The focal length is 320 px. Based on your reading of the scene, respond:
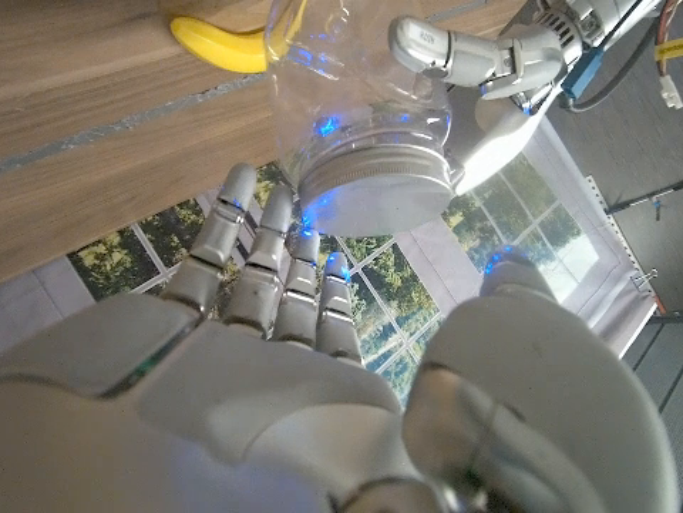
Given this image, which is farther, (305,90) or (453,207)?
(453,207)

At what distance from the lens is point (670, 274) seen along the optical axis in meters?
1.74

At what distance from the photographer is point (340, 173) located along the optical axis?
0.15 meters

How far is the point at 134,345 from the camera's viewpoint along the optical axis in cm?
6.2

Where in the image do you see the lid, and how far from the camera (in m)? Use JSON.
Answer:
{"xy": [376, 180], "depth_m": 0.152}

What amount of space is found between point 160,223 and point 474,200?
74.4cm

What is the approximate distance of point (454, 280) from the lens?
2.539ft

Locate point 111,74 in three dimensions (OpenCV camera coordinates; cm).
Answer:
(-22.8, -16.6, 32.7)

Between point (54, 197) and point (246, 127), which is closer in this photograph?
point (54, 197)

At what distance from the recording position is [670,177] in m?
1.58

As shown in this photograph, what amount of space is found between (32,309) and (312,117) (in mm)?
629

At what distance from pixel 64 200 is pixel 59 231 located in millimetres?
82

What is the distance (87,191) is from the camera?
1.477 ft

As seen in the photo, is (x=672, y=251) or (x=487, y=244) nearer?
(x=487, y=244)

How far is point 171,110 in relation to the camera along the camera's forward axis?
41.1 centimetres

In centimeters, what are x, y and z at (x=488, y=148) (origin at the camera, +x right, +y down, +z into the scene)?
(11.2, -7.5, 24.2)

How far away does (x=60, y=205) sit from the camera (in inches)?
17.38

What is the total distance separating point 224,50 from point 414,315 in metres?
0.58
